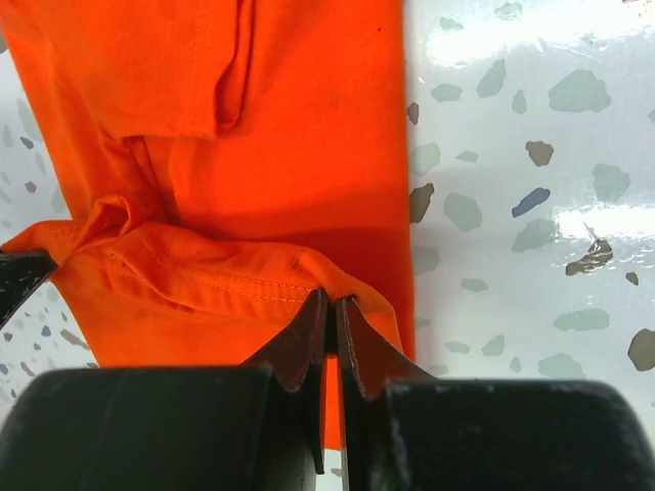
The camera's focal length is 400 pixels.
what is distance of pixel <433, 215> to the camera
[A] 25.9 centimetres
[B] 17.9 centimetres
[B] 17.9 centimetres
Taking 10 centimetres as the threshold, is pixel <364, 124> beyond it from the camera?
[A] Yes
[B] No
[A] Yes
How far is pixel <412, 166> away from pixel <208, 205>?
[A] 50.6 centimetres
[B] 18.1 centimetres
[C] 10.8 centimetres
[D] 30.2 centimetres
[C] 10.8 centimetres
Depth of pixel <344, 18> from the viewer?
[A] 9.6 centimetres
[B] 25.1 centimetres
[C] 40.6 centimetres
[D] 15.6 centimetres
[D] 15.6 centimetres
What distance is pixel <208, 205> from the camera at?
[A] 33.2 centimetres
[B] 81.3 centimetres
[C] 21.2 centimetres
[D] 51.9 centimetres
[C] 21.2 centimetres
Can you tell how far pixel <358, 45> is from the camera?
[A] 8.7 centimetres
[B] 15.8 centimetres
[B] 15.8 centimetres
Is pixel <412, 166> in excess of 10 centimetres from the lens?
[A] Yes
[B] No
[A] Yes
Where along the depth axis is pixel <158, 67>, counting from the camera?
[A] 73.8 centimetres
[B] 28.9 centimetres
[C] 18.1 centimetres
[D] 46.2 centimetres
[C] 18.1 centimetres
